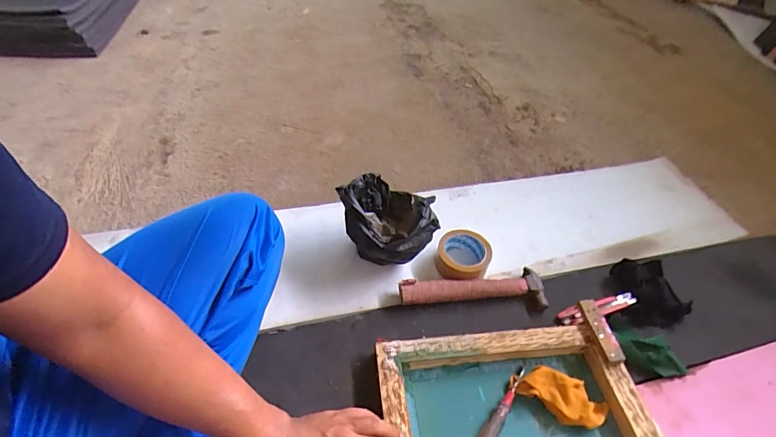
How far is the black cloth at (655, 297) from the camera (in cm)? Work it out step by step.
Opposite edges: (610, 269), (690, 312)
Real size across the line of sight ≈ 16.7 cm
Size in pixels = √((690 − 610)² + (312 − 269)²) = 91 px
Focal length ≈ 390 px
Distance from the camera = focal length × real size ÷ size in pixels = 390 × 16.7 ÷ 91 = 71.6 cm
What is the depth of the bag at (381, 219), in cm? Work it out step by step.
Opposite edges: (344, 222), (439, 222)
Real size across the line of sight ≈ 17.5 cm
Size in pixels = 439 − 344 = 95 px
Distance from the camera = focal length × real size ÷ size in pixels = 390 × 17.5 ÷ 95 = 71.8 cm
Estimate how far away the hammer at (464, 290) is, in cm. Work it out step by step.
Opposite edges: (398, 283), (544, 288)
Real size across the line of sight ≈ 26.1 cm
Size in pixels = √((544 − 398)² + (288 − 283)²) = 146 px
Distance from the camera = focal length × real size ÷ size in pixels = 390 × 26.1 ÷ 146 = 69.7 cm
